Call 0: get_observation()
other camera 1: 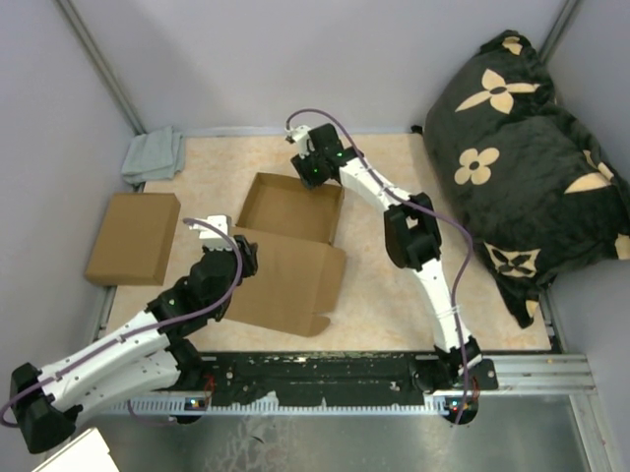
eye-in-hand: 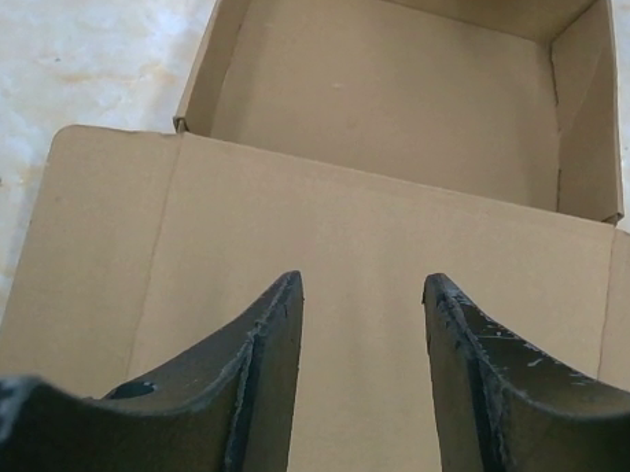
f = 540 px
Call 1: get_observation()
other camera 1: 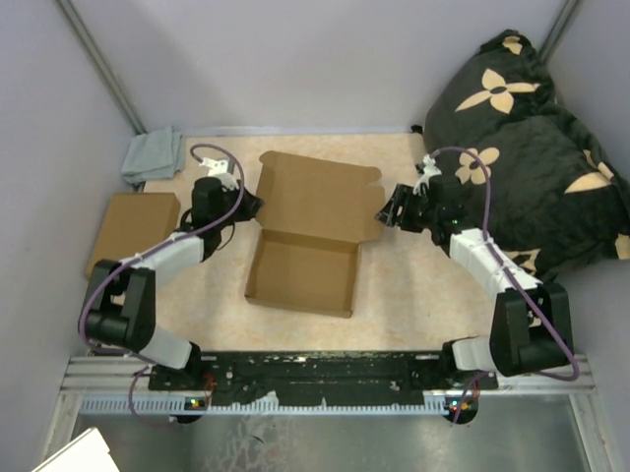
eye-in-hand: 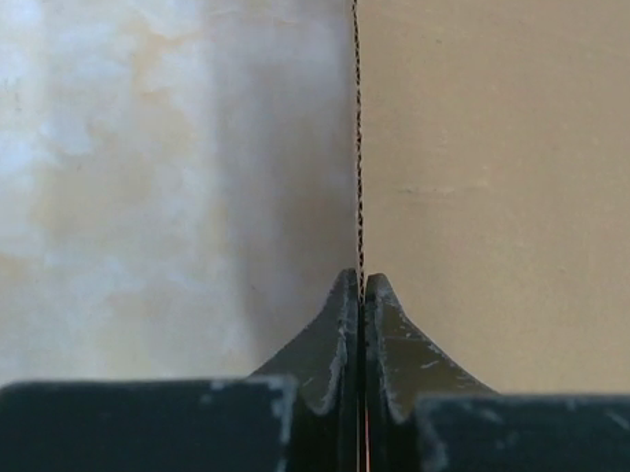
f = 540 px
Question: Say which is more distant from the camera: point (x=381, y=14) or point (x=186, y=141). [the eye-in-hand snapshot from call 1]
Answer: point (x=186, y=141)

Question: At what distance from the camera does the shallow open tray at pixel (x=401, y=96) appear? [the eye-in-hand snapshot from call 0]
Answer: approximately 0.386 meters

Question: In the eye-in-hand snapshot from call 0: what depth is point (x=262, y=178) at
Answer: approximately 0.286 meters

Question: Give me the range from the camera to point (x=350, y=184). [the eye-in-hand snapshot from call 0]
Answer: approximately 0.289 meters

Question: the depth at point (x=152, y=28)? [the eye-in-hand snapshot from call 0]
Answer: approximately 0.384 meters

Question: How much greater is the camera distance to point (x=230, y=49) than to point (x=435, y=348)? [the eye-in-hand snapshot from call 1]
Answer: approximately 0.179 meters

